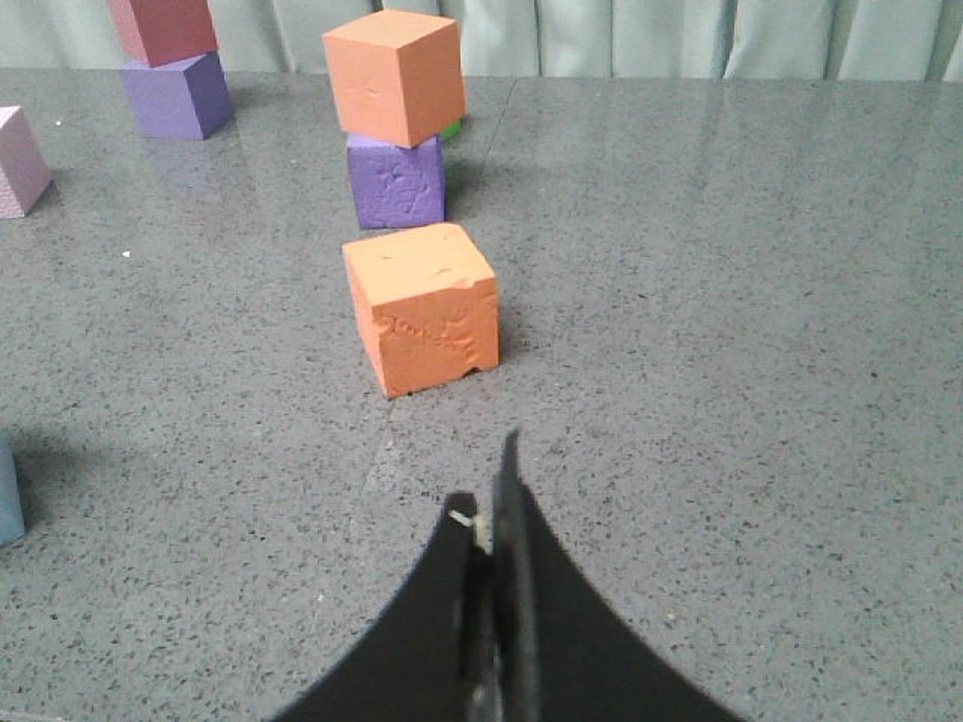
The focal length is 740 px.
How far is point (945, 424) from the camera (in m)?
0.35
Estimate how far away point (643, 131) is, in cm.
61.3
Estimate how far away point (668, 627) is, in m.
0.28
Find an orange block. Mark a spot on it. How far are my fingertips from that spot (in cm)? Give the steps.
Where the fingertips would meet: pixel (495, 547), depth: about 11.7 cm
Orange block: pixel (423, 282), depth: about 35.2 cm
Ahead = object depth - fingertip depth = 35.2 - 11.7 = 23.5 cm
Right of the fingertips: about -2.8 cm
Down from the fingertips: about -6.1 cm
Distance = sqrt(ahead^2 + right^2 + down^2) = sqrt(23.5^2 + (-2.8)^2 + (-6.1)^2) = 24.4 cm
